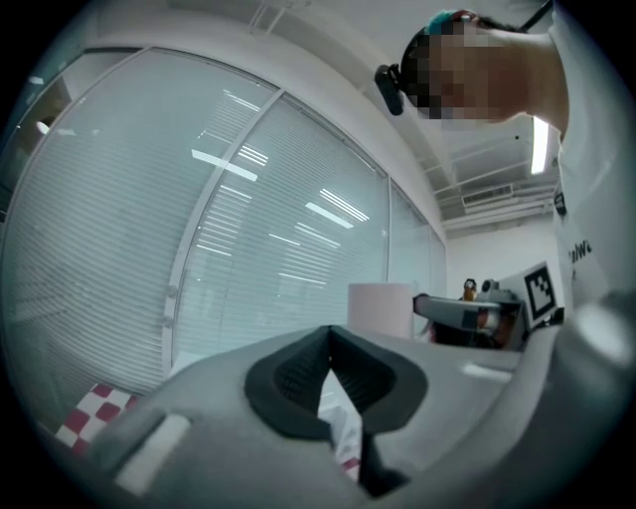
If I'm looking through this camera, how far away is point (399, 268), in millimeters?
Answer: roughly 1262 millimeters
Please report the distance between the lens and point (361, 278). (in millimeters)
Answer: roughly 946 millimeters
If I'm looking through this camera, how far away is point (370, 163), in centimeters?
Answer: roughly 121.5 centimeters
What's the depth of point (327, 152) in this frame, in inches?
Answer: roughly 36.3 inches
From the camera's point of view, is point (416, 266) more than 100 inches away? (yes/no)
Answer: no
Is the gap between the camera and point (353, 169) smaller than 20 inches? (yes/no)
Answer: no
